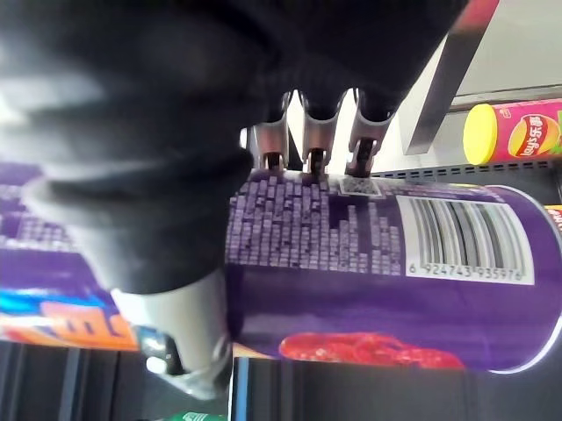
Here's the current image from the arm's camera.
1. Work out whether the spot at <142, 308> or the spot at <35, 254> is the more distant one. Reply in plain English.
Probably the spot at <35, 254>.
2. Tell me the distance from the viewpoint to the can located at <395, 263>. Reply in plain English.
Somewhere near 3.4 inches.
3. Guess how far the spot at <277, 181> is from the lens. Reply in plain English.
The camera is 4.1 inches from the spot at <277, 181>.
4. At what distance from the camera does the spot at <299, 327> appear? Reply in plain English.
Roughly 3.4 inches from the viewpoint.
5. Which is further off, the spot at <380, 57> or the spot at <531, 106>? Reply in plain English.
The spot at <531, 106>, it's more distant.
6. I need the actual distance from the can located at <395, 263> to the spot at <364, 21>, not the on-screen one. Reply in plain English.
About 2.6 inches apart.
7. From where this photo was taken, how far away is the spot at <364, 21>? Reply in plain English.
That's 2.2 inches.
